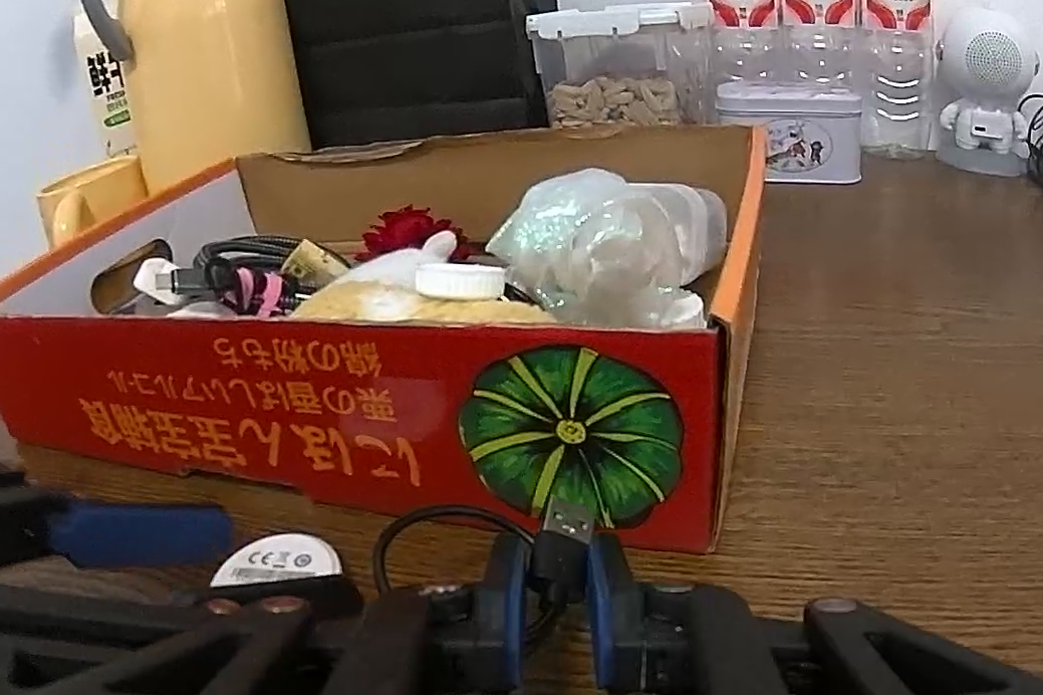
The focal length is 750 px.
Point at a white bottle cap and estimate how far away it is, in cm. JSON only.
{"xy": [434, 278], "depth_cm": 24.0}
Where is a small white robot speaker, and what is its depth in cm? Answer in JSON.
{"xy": [986, 55], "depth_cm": 46.5}
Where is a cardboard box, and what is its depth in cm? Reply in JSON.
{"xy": [383, 419], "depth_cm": 20.2}
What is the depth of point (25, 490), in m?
0.15
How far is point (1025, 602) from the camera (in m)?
0.17
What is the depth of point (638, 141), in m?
0.36
